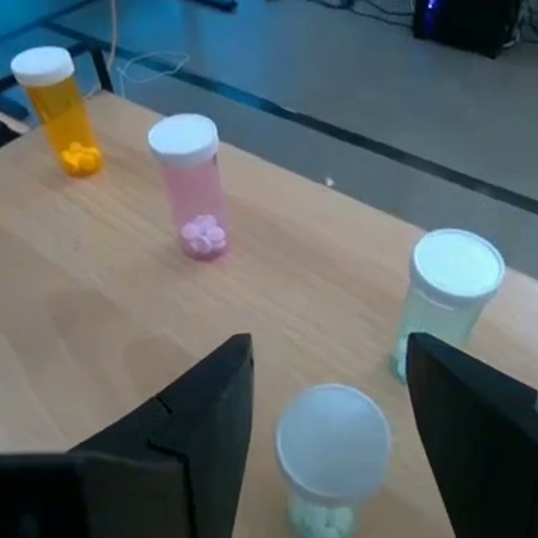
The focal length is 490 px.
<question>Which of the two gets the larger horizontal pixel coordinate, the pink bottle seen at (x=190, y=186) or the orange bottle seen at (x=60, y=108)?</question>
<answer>the pink bottle</answer>
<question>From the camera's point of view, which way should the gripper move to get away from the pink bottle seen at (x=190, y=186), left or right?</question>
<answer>right</answer>
